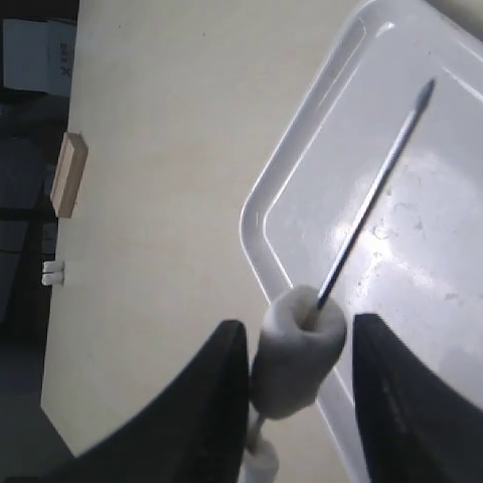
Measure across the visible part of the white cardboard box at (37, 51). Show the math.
Actual size ≈ 19.7 cm
Edges: (34, 90), (40, 23)
Size in pixels = √((40 − 34)² + (90 − 23)²) = 67 px
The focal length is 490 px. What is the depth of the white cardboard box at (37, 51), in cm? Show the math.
Distance = focal length × actual size ÷ size in pixels = 490 × 19.7 ÷ 67 = 144.1 cm
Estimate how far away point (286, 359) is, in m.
0.107
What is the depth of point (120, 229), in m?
0.573
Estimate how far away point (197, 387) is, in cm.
8.5
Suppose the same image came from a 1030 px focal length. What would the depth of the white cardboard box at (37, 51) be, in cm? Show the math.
Distance = focal length × actual size ÷ size in pixels = 1030 × 19.7 ÷ 67 = 302.9 cm
